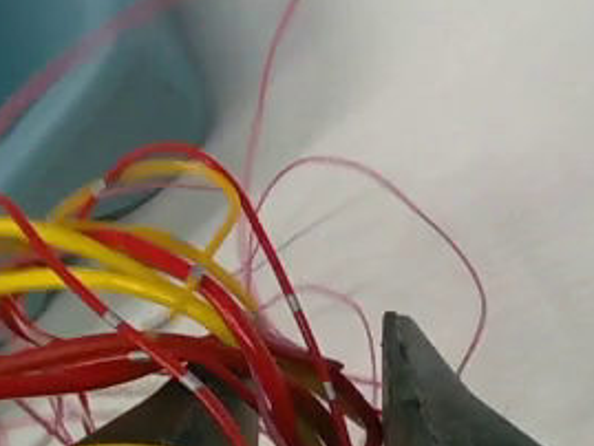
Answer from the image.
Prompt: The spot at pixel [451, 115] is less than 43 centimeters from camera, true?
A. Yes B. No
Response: A

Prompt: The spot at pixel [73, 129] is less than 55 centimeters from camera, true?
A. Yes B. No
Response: A

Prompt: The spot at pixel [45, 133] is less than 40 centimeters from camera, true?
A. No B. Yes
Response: B

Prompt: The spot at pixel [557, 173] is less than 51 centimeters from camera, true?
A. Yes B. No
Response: A

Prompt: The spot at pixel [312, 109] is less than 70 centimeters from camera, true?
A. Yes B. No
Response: A

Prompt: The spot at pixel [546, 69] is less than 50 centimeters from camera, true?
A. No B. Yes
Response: B

